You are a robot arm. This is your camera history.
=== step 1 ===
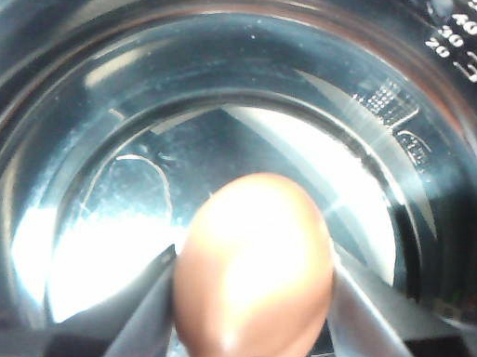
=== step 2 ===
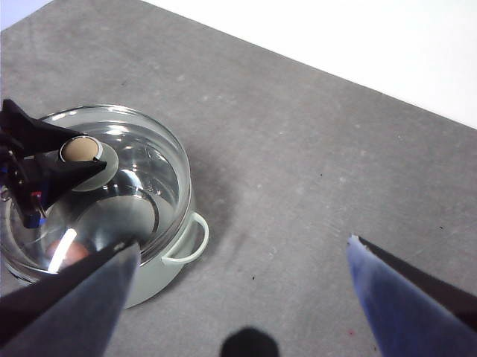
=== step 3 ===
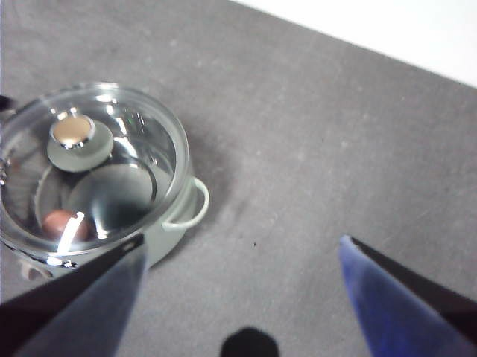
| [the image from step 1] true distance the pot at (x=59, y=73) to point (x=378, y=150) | 0.125 m |
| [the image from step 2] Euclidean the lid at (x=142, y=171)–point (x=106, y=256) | 0.434 m |
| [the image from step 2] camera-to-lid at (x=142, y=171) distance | 0.522 m |
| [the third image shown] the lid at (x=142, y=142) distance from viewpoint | 0.503 m |
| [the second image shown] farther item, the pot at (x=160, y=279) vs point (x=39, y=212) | the pot at (x=160, y=279) |
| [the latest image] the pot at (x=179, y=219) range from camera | 0.405 m |
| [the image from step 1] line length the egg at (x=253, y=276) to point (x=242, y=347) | 0.016 m |
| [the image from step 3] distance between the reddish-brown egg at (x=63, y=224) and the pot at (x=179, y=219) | 0.146 m |
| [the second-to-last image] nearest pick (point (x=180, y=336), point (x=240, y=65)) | point (x=180, y=336) |
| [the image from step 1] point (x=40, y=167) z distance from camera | 0.162 m |
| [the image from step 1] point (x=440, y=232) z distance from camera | 0.158 m |
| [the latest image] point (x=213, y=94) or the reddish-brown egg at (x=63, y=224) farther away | point (x=213, y=94) |
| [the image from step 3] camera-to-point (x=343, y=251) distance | 0.129 m |
